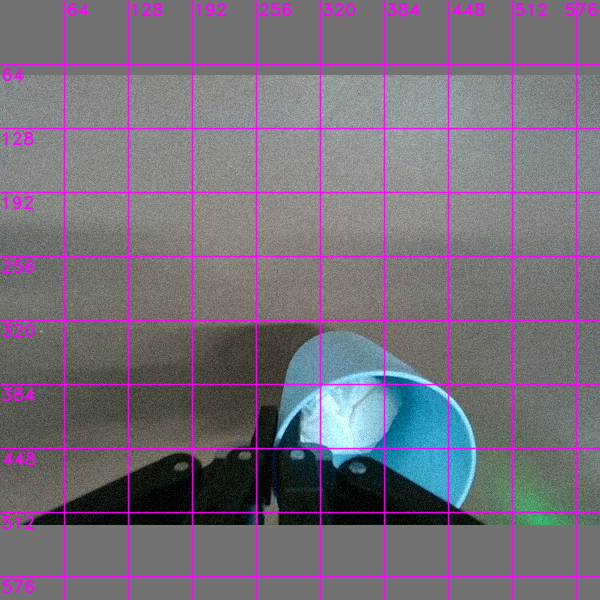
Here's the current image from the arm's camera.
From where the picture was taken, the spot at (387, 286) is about 221 mm away.
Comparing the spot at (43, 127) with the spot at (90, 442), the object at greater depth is the spot at (90, 442).
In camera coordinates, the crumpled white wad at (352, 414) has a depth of 175 mm.
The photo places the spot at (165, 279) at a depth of 190 mm.
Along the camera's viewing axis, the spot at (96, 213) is 172 mm out.
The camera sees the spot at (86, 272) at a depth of 181 mm.
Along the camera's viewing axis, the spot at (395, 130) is 189 mm out.
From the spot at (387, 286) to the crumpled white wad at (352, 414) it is 83 mm.
